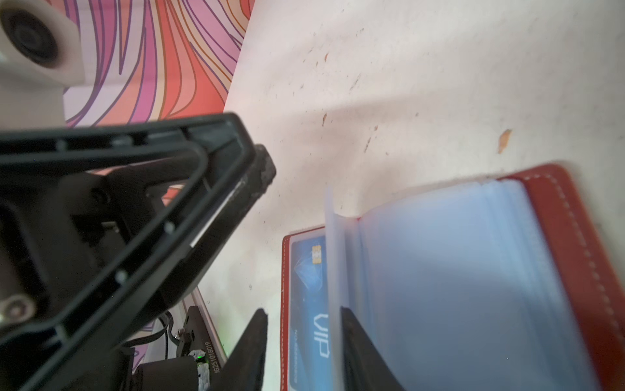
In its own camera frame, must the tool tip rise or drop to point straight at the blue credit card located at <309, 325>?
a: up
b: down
b

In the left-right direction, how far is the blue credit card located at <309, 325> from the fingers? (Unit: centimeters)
Right: 0.8 cm

